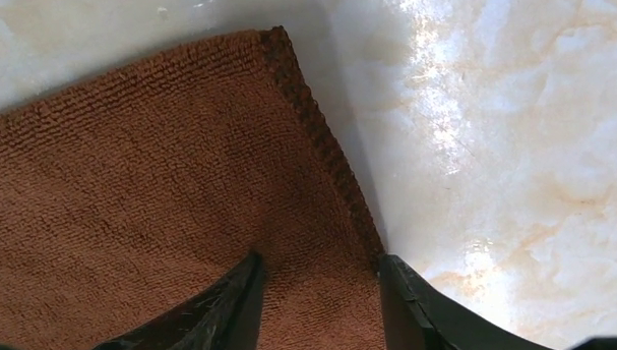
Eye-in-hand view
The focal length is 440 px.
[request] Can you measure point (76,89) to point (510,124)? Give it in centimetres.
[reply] 12.2 centimetres
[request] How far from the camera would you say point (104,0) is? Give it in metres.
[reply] 0.116 metres
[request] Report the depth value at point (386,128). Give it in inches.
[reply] 5.1 inches
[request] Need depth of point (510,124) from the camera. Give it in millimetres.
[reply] 127 millimetres
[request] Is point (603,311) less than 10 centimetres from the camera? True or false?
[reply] False
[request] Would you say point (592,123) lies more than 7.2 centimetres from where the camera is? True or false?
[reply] True
